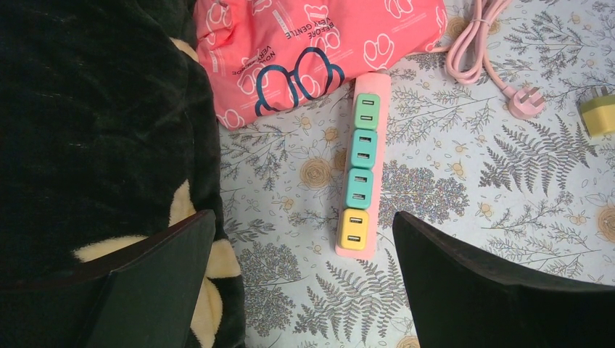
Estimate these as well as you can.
> To drag a cursor across this photo from the pink power strip to the yellow plug at 598,108, which way would you move the mouse, right or left?
right
> To crop this photo so the yellow plug at 598,108 stays in but the pink power strip is cut off, which side should I trim from, left or right?
left
> Do you disagree or agree: the gripper isn't to the left of the teal plug at 360,183 in the wrist camera image.
disagree
